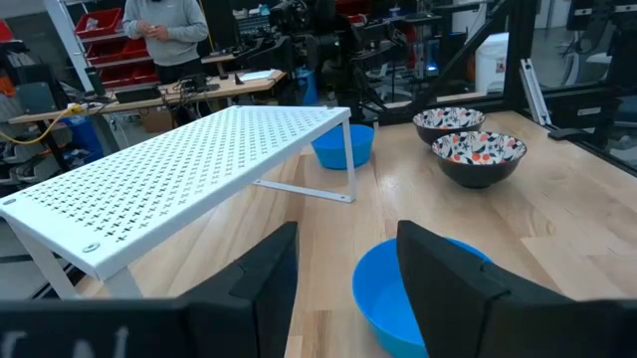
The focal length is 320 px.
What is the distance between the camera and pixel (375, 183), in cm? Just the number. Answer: 50.7
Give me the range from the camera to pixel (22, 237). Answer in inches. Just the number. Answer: 11.0
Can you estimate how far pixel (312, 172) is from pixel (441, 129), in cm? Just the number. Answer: 22.6
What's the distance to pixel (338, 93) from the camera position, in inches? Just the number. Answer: 28.2
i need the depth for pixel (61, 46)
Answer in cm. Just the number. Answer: 350.2
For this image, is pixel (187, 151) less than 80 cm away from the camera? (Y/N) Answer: Y
